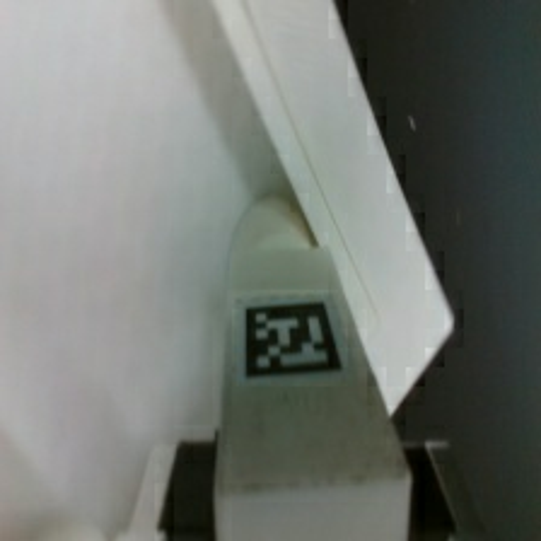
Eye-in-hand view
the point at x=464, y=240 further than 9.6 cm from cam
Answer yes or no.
Yes.
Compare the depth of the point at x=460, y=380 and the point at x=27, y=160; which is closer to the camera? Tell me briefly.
the point at x=27, y=160
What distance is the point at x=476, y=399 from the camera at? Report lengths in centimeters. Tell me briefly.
I'd estimate 18.2 cm.
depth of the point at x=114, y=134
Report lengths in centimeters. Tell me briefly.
About 13.5 cm.
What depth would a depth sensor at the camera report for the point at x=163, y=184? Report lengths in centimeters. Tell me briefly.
About 14.1 cm.
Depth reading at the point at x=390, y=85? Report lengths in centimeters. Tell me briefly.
Somewhere near 14.7 cm.
